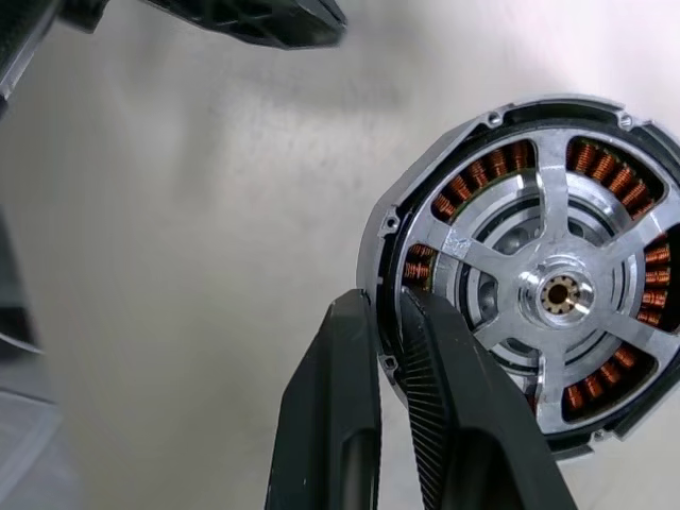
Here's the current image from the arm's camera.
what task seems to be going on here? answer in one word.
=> assembly
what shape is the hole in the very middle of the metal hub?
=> it's a roughly round hole with small notches around its edge.
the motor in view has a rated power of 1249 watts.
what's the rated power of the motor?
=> the motor is rated at 1249 watts.
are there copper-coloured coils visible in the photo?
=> yes, copper-coloured coils show through the gaps between the metal spokes.
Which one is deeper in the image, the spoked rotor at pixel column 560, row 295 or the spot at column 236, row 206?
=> the spot at column 236, row 206
